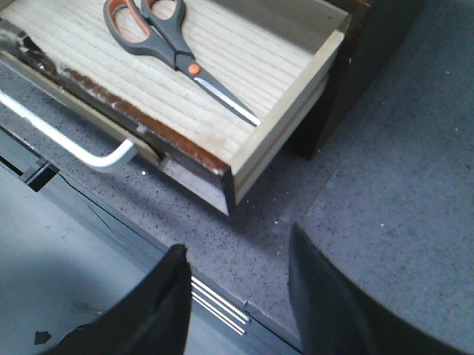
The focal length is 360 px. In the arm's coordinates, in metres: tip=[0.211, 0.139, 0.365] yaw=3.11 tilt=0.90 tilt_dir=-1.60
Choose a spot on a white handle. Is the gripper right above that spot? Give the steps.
White handle: at (109, 163)
Where the gripper would land: (243, 348)
Gap right in the picture ≈ -0.091 m
Gap up in the picture ≈ 0.102 m
Picture right, in the arm's axes = (cos(yaw), sin(yaw)) = (cos(3.11), sin(3.11)) = (-1.000, 0.032)
Picture up, in the arm's axes = (-sin(yaw), cos(yaw)) = (-0.032, -1.000)
Move = gap right × picture right + gap up × picture up = -0.091 × (-1.000, 0.032) + 0.102 × (-0.032, -1.000) = (0.088, -0.105) m
New position = tip + move = (0.211, 0.139) + (0.088, -0.105) = (0.299, 0.034) m
Length of the move = √(0.088² + (-0.105)²) = 0.137 m
Lined up (within 0.02 m)? 0.137 ≥ 0.02, so no
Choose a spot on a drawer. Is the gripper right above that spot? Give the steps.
Drawer: at (270, 49)
Where the gripper would land: (243, 348)
Gap right in the picture ≈ 0.030 m
Gap up in the picture ≈ 0.232 m
Picture right, in the arm's axes = (cos(yaw), sin(yaw)) = (cos(3.11), sin(3.11)) = (-1.000, 0.032)
Picture up, in the arm's axes = (-sin(yaw), cos(yaw)) = (-0.032, -1.000)
Move = gap right × picture right + gap up × picture up = 0.030 × (-1.000, 0.032) + 0.232 × (-0.032, -1.000) = (-0.037, -0.231) m
New position = tip + move = (0.211, 0.139) + (-0.037, -0.231) = (0.174, -0.092) m
Length of the move = √((-0.037)² + (-0.231)²) = 0.234 m
Lined up (within 0.02 m)? 0.234 ≥ 0.02, so no
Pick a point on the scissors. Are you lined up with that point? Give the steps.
Scissors: at (164, 44)
Where the gripper would land: (243, 348)
Gap right in the picture ≈ -0.066 m
Gap up in the picture ≈ 0.232 m
Picture right, in the arm's axes = (cos(yaw), sin(yaw)) = (cos(3.11), sin(3.11)) = (-1.000, 0.032)
Picture up, in the arm's axes = (-sin(yaw), cos(yaw)) = (-0.032, -1.000)
Move = gap right × picture right + gap up × picture up = -0.066 × (-1.000, 0.032) + 0.232 × (-0.032, -1.000) = (0.059, -0.234) m
New position = tip + move = (0.211, 0.139) + (0.059, -0.234) = (0.270, -0.095) m
Length of the move = √(0.059² + (-0.234)²) = 0.241 m
Lined up (within 0.02 m)? 0.241 ≥ 0.02, so no
